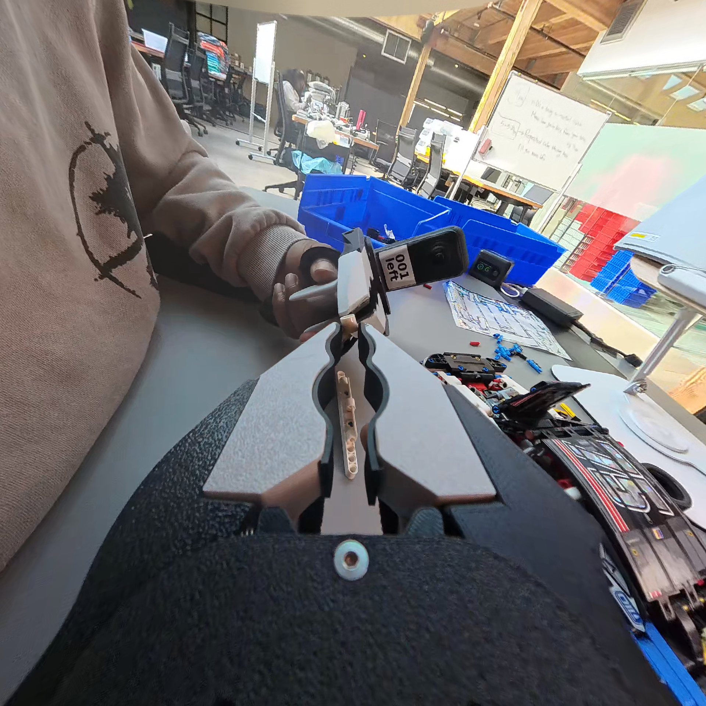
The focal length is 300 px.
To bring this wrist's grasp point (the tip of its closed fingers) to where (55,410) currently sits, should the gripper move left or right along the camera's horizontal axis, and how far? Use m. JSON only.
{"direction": "left", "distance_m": 0.162}

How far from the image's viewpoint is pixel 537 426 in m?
0.232

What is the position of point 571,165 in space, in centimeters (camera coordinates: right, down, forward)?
(194.1, -166.4, 263.1)

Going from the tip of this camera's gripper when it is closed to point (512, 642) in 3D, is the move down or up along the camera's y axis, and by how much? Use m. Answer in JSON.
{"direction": "down", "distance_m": 0.055}

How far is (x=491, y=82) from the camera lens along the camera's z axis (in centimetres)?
451.5

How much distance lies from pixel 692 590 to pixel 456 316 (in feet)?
1.225

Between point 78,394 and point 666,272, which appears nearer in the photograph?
point 78,394

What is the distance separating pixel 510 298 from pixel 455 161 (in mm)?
4043

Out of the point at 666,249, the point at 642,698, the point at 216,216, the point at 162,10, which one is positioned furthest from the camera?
the point at 162,10

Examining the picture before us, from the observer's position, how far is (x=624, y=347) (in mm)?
2715

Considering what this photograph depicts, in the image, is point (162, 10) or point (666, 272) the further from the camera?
point (162, 10)

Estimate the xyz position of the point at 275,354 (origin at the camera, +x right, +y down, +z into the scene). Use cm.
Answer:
(-7.5, 0.1, 28.9)

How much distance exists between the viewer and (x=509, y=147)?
257.6 centimetres

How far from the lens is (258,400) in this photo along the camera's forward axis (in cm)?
8.7

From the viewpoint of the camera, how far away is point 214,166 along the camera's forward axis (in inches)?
13.48

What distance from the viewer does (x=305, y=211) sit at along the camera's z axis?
20.05 inches

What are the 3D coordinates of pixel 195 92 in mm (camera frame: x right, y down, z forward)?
(-2243, -3713, 4227)

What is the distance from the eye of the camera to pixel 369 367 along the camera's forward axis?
0.337 feet

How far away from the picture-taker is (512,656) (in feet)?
0.132

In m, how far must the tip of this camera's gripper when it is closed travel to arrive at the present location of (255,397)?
0.075

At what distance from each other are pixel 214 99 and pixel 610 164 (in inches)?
232.00

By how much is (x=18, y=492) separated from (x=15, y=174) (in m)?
0.157

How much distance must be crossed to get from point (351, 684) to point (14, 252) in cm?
23.0

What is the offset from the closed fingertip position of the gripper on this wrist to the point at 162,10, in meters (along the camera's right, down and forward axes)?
(-2.631, -4.708, 3.935)

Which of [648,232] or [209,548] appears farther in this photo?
[648,232]

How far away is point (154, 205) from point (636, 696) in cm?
43.7

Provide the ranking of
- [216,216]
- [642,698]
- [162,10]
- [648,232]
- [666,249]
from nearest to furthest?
1. [642,698]
2. [216,216]
3. [666,249]
4. [648,232]
5. [162,10]
